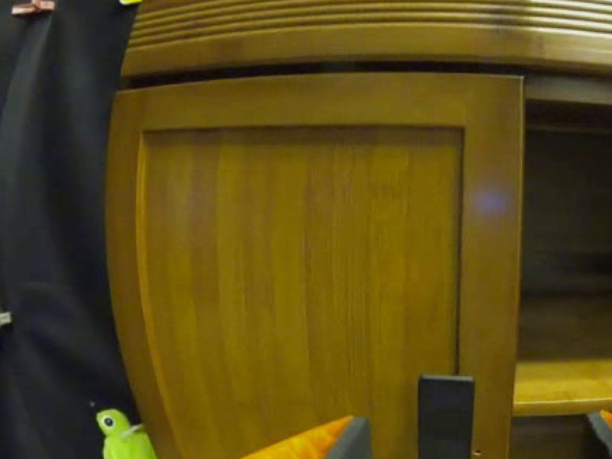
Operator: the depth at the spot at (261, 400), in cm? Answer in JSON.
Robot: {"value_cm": 29}
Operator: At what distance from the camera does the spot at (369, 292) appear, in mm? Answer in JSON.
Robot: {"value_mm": 262}
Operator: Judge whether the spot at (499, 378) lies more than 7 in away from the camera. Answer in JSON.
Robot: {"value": true}
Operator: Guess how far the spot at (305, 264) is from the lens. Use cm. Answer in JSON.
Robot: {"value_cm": 27}
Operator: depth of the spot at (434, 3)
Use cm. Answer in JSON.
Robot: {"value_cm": 23}
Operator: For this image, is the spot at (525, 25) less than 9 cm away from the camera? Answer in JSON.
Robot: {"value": false}
